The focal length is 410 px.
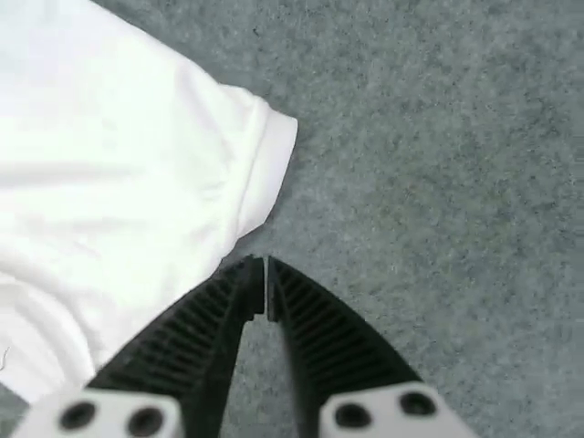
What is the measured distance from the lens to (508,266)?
0.243 meters

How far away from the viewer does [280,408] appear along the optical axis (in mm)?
251

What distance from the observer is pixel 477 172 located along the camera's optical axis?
0.225 meters

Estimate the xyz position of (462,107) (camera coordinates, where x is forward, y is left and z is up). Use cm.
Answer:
(21.4, -8.4, 5.8)

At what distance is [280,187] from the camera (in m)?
0.215

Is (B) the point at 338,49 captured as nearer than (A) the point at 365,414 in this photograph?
No

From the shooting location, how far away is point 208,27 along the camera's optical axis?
19.0 cm

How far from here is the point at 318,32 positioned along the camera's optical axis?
0.645 feet

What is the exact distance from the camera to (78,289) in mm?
208

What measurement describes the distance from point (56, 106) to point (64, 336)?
11.4cm

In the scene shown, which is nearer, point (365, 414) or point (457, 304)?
point (365, 414)

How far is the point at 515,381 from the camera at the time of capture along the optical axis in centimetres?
26.7

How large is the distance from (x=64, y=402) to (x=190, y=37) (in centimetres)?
16.5

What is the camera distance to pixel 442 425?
0.230 feet

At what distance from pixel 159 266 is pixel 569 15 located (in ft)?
0.804

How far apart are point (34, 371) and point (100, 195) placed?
0.102m

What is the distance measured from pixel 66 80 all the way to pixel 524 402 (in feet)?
1.068

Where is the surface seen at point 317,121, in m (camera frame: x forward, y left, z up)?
(0.208, -0.009, 0.049)

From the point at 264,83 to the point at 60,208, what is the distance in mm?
116

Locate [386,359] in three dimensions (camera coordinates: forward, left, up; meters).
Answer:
(0.089, -0.019, -0.030)

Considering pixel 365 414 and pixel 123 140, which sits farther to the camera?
pixel 123 140
